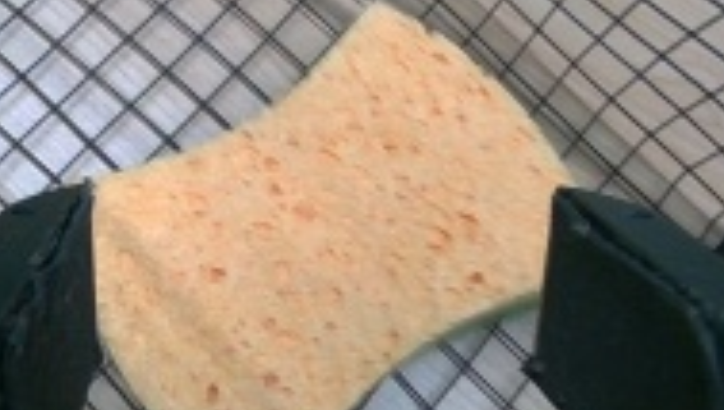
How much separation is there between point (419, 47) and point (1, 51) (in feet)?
0.340

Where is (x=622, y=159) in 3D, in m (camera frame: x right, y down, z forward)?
(0.065, -0.012, 0.222)

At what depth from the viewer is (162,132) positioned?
20.2cm

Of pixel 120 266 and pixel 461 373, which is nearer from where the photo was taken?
pixel 120 266

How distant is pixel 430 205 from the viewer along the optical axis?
0.180 m

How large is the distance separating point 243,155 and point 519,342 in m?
0.081

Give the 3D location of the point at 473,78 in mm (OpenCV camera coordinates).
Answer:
(24, -28, 190)

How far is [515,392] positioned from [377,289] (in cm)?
5.0

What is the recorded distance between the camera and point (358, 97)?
183mm

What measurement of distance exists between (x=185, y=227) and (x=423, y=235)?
0.050 m

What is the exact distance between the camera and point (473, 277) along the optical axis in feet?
0.581

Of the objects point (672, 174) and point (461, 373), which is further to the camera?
point (672, 174)

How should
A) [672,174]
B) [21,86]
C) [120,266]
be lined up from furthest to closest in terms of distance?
1. [672,174]
2. [21,86]
3. [120,266]

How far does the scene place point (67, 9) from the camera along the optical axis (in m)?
0.206

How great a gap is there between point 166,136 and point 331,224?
2.10 inches

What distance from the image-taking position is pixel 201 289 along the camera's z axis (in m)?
0.168

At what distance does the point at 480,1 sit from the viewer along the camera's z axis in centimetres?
22.5

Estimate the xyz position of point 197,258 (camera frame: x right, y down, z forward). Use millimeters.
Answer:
(-34, 11, 169)

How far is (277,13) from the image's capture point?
0.705 ft

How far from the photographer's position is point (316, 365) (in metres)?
0.168

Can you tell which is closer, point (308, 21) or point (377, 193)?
point (377, 193)

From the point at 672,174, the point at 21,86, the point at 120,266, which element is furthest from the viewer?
the point at 672,174
